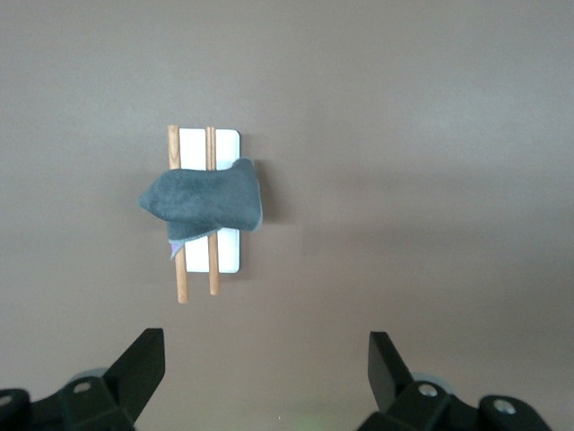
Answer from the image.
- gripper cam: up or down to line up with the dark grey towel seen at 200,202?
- up
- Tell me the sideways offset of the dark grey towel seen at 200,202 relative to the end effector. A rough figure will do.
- 10 cm left
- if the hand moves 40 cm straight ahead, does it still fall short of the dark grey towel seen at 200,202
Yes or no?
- no
